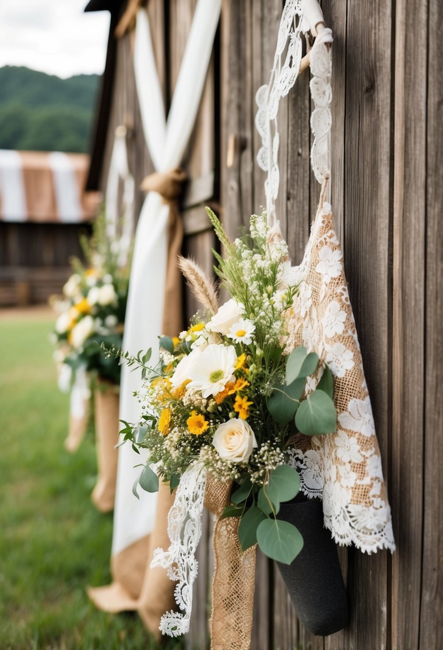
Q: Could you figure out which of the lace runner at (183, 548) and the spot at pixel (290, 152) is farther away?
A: The spot at pixel (290, 152).
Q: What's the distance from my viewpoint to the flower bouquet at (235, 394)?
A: 3.9 ft.
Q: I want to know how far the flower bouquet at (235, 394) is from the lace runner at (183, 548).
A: 0.8 ft.
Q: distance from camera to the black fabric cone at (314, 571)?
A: 4.0 ft.
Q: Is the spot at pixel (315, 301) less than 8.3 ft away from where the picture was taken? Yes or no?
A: Yes.
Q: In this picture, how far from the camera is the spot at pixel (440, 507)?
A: 3.7 ft.
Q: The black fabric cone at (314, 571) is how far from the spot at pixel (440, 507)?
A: 0.7 ft.
